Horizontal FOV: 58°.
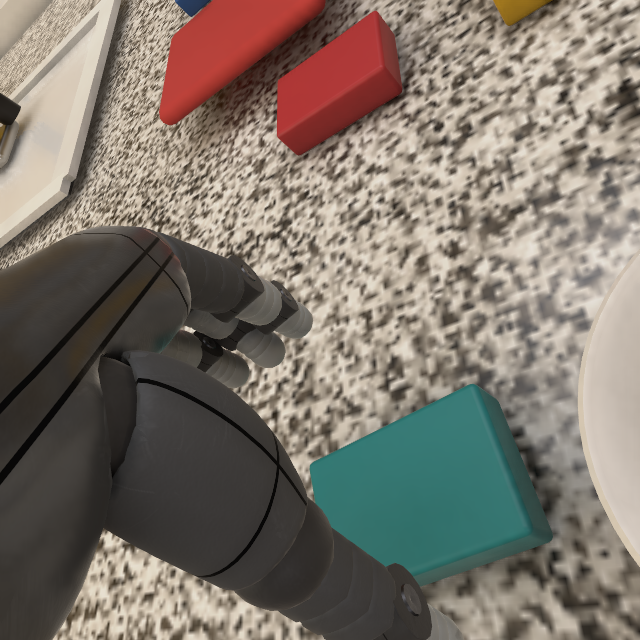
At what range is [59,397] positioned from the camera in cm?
6.4

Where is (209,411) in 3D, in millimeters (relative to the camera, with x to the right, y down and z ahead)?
(-15, 13, 79)

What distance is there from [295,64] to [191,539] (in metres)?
0.467

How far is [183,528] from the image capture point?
0.077 meters

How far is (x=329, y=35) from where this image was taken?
46.1cm

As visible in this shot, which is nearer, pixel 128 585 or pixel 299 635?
pixel 299 635

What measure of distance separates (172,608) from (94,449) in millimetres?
303

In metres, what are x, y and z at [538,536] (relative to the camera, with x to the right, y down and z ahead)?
(0.078, 0.077, 0.205)

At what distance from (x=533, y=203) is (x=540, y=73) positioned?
0.271 ft

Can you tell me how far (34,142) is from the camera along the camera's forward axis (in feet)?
2.751

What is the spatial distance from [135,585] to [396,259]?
252 mm

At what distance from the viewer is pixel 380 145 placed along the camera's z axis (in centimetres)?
36.8

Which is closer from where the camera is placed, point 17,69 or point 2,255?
point 2,255

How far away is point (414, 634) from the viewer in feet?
0.334

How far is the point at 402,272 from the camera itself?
31.5 centimetres

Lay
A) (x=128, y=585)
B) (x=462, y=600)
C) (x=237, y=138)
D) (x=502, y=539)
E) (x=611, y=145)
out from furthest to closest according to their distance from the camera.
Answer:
(x=237, y=138), (x=128, y=585), (x=611, y=145), (x=462, y=600), (x=502, y=539)

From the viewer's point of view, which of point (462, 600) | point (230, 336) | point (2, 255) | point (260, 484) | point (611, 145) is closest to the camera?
point (260, 484)

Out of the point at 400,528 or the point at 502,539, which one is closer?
the point at 502,539

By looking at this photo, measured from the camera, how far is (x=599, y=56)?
0.289 m

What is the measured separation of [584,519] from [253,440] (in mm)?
178

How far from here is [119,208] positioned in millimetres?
586

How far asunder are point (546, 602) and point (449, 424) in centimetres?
7.2

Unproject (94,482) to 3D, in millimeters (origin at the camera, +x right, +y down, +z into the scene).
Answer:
(-26, 19, 66)
